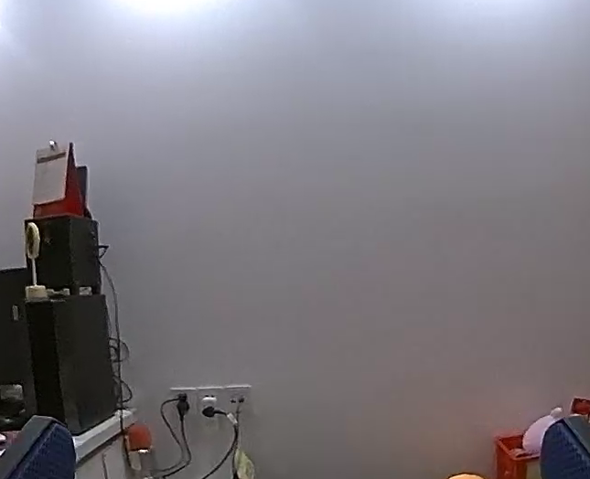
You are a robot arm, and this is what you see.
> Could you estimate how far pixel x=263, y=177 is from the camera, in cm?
Approximately 169.1 centimetres.
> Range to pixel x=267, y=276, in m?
1.663 metres, roughly.
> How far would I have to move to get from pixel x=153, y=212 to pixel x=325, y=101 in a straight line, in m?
Close to 0.629 metres.
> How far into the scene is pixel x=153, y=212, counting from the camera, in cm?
170.6 centimetres from the camera.
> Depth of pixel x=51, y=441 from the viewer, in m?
0.101 metres, roughly.
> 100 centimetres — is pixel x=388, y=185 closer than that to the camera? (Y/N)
N
